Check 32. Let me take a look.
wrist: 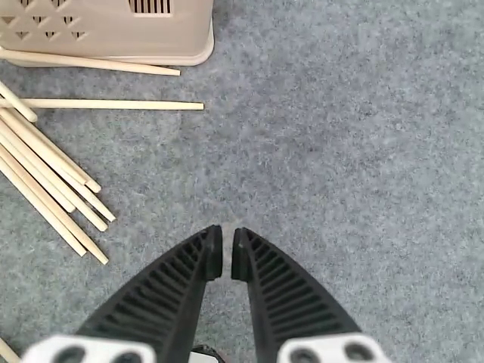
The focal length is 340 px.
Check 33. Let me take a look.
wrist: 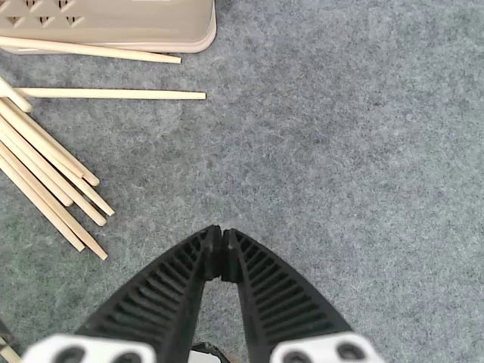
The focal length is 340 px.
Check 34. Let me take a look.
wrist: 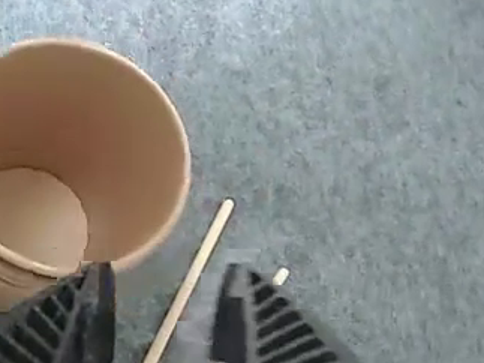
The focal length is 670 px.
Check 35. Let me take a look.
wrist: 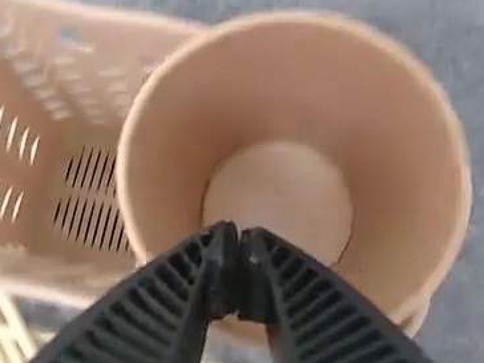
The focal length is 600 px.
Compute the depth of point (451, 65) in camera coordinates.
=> 13.0 inches
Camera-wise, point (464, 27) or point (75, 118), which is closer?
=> Point (75, 118)
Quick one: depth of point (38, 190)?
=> 11.2 inches
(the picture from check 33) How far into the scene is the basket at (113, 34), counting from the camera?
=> 8.4 inches
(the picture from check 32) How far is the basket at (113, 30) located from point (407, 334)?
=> 11.3 inches
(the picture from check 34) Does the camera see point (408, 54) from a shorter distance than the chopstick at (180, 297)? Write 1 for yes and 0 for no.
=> 0
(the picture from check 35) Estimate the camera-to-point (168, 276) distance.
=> 4.5 inches
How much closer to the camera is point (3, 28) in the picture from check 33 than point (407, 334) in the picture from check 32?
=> 2.2 inches
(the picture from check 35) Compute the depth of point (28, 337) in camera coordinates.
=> 11.3 inches
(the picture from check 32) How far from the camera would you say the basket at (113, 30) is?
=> 8.1 inches
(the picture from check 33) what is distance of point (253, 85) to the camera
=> 9.6 inches
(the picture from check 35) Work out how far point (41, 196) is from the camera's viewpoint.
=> 11.4 inches
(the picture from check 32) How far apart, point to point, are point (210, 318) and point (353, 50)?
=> 9.0 inches
